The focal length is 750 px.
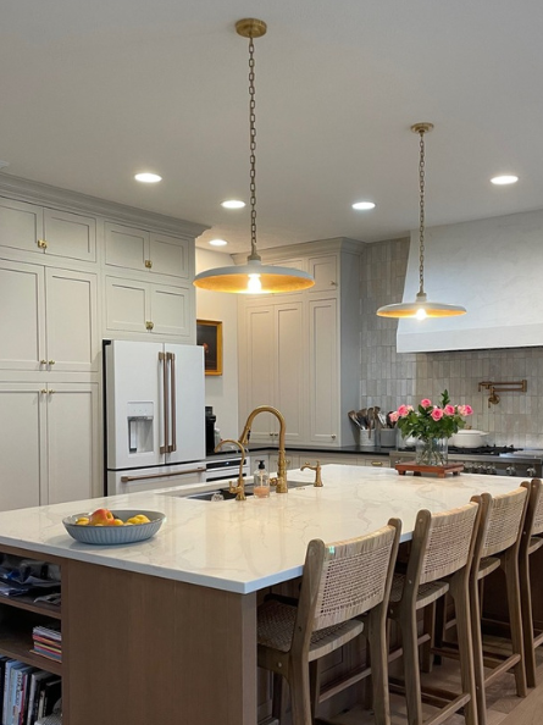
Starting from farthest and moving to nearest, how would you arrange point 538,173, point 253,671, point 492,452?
point 492,452 → point 538,173 → point 253,671

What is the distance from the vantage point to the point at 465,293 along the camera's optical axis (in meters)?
5.42

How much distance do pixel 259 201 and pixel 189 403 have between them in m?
1.49

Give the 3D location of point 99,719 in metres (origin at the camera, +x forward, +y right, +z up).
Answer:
(2.17, -0.51, -1.06)

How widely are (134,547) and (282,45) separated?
74.1 inches

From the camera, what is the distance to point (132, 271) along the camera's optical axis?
5.29 meters

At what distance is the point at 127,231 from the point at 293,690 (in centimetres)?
391

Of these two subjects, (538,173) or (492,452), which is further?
(492,452)

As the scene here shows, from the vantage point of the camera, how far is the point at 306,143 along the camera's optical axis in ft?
12.8

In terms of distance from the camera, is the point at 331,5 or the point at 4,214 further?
the point at 4,214

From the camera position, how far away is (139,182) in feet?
15.2

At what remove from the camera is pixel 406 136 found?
3.79 m

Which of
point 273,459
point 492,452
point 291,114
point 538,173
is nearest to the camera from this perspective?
point 291,114

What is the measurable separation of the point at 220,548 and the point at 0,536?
30.5 inches

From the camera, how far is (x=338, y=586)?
6.59ft

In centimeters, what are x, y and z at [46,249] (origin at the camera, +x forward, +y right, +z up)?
(474, -139, 70)

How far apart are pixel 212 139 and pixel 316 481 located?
1798 millimetres

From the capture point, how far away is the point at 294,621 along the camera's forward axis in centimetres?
217

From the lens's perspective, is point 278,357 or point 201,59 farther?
point 278,357

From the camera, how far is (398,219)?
5607 millimetres

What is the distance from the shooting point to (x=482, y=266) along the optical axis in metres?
5.37

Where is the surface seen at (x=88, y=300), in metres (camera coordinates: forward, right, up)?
(4.97, -1.20, 0.40)

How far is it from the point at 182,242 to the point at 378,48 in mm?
3051
